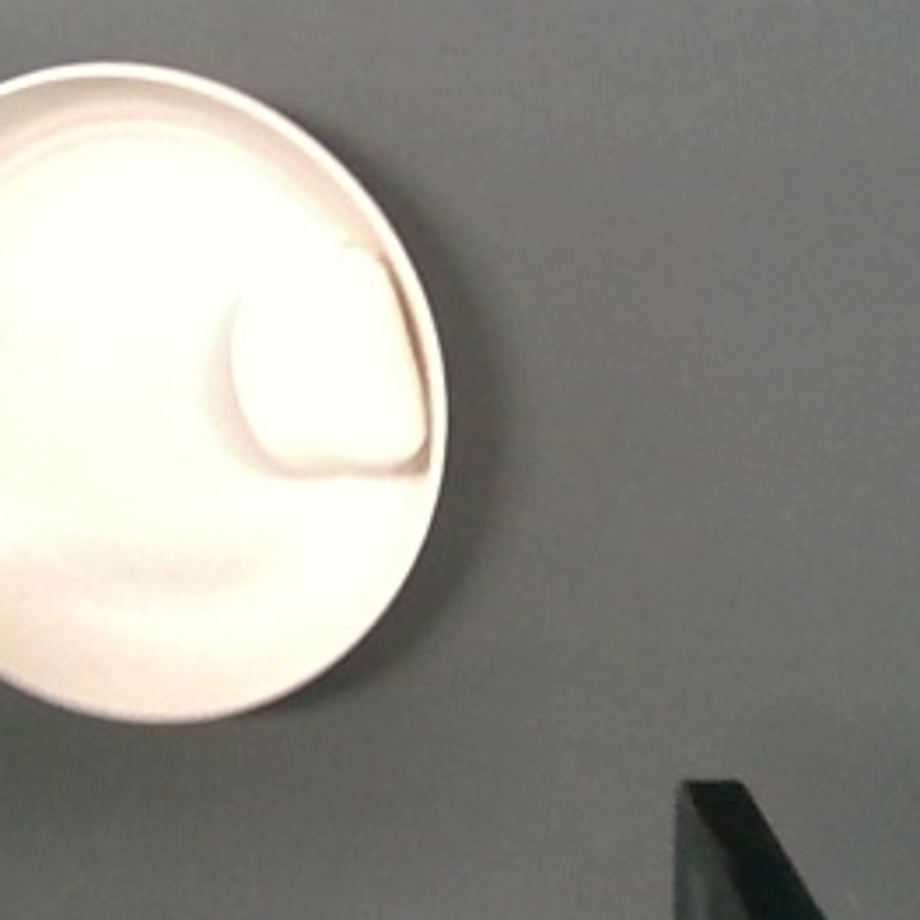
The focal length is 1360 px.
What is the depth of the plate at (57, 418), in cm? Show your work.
Real span ≈ 19.5 cm
Edges: (136, 68), (136, 722)
Apparent span = 722 − 68 = 654 px
Distance = focal length × real span / apparent span = 1360 × 19.5 / 654 = 40.6 cm
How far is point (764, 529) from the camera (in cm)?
38.4
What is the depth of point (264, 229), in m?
0.395
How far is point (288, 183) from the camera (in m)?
0.386
